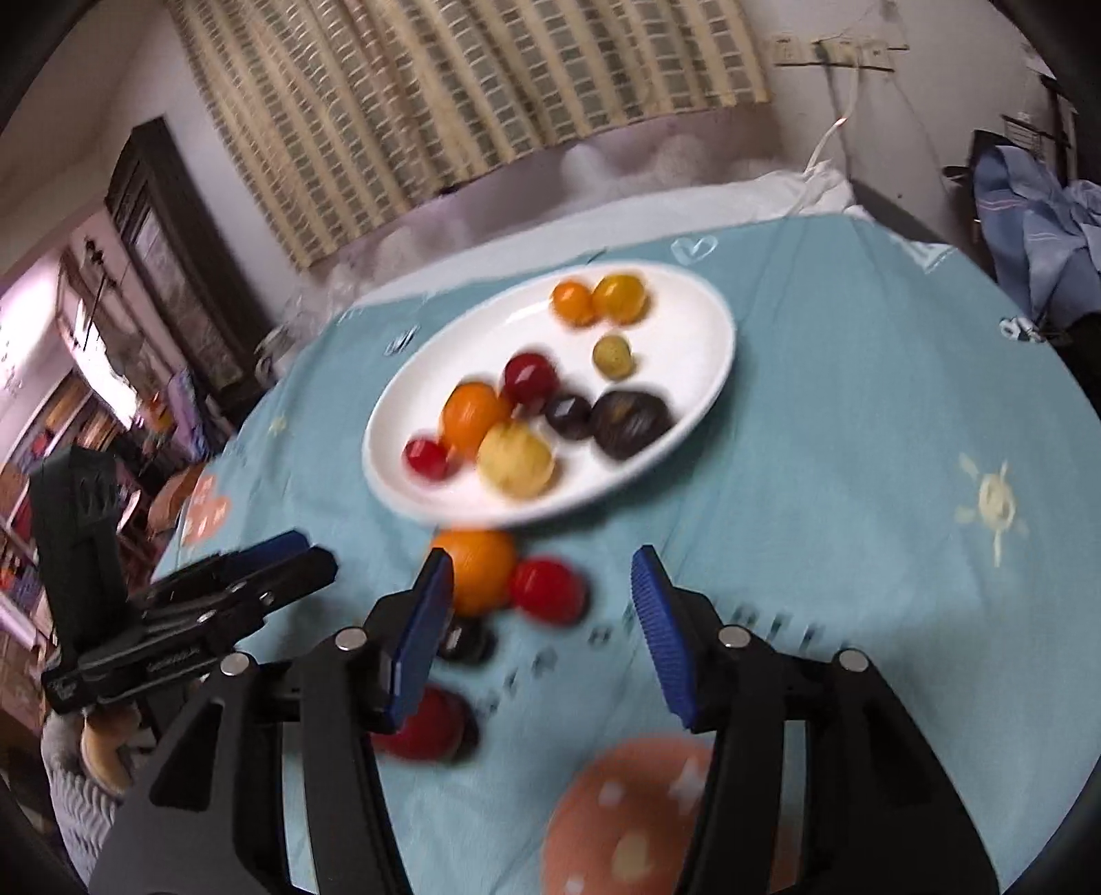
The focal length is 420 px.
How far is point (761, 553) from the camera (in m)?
0.154
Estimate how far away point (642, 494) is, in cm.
20.1
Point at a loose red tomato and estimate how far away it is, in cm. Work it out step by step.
Position in the image: (547, 590)
Opposite edges: (536, 620), (563, 562)
Size in pixels = sqrt((563 - 536)^2 + (620 - 562)^2) = 64 px
Real size: about 2.6 cm
Distance = focal length * real size / size in pixels = 420 * 2.6 / 64 = 17.1 cm
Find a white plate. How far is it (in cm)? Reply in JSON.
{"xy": [715, 330], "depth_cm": 23.0}
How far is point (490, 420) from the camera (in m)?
0.232
